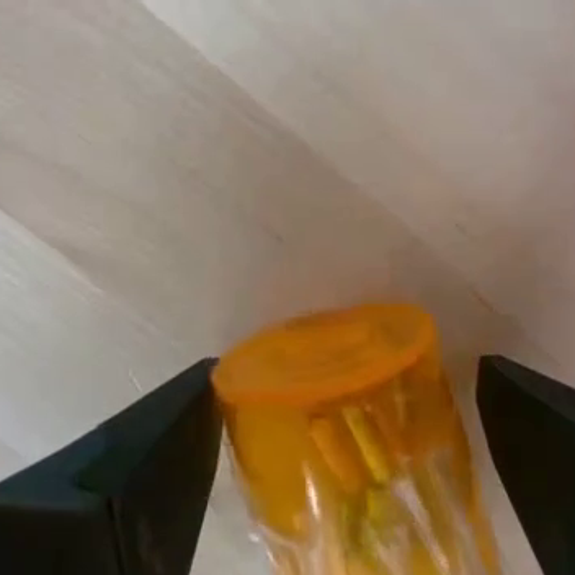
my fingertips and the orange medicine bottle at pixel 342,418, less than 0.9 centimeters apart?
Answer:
No
